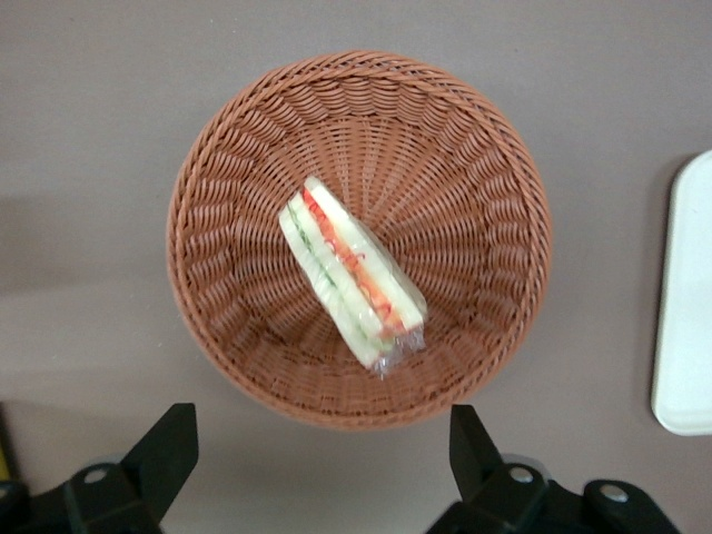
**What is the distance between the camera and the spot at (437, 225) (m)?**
0.364 metres

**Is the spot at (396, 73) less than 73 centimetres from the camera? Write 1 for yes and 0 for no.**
1

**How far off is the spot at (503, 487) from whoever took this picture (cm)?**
9.9 centimetres

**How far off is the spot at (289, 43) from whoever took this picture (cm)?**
34.4 centimetres

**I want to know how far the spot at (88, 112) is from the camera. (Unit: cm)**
35.8 centimetres

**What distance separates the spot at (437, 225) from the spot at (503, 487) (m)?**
0.282 metres

